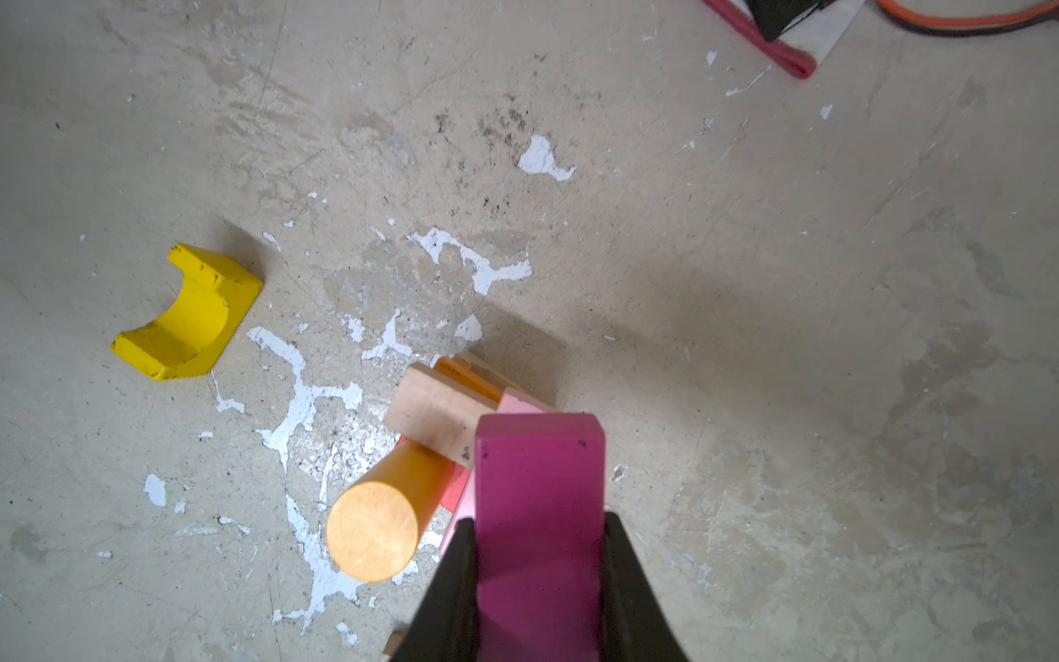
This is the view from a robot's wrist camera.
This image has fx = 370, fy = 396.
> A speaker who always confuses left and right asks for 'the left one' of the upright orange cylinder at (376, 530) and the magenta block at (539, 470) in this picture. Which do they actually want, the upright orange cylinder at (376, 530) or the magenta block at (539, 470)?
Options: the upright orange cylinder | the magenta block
the magenta block
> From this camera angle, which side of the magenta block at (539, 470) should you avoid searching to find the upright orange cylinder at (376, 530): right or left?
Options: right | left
right
